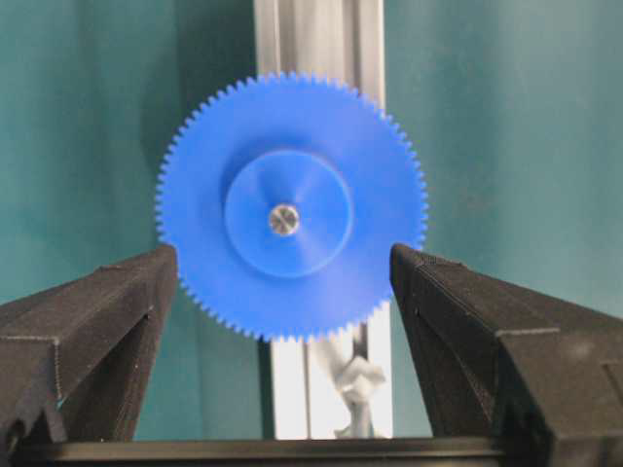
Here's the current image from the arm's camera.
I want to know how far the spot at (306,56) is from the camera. Close to 29.0 cm.
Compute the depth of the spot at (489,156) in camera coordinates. It's about 32.2 cm away.
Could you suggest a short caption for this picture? Blue gear between dark gripper fingers
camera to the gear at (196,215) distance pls I'd estimate 27.9 cm.
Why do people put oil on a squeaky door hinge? Oil reduces the friction between the metal parts, which stops the squeaking.
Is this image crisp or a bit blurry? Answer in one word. Blurry
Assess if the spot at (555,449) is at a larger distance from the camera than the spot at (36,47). no
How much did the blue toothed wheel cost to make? I can't tell its cost from a photo.
